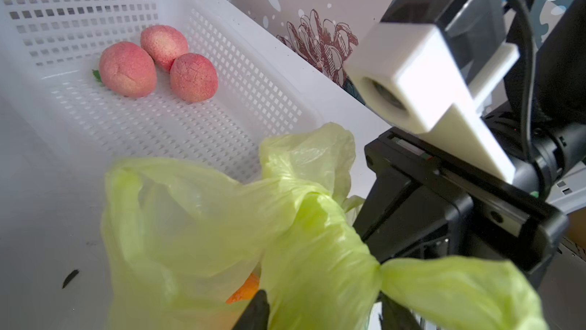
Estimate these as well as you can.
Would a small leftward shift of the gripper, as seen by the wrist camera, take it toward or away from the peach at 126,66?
Toward

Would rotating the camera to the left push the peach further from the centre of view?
No

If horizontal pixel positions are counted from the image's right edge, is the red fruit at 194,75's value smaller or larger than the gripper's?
Larger

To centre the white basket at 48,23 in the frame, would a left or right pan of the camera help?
Left

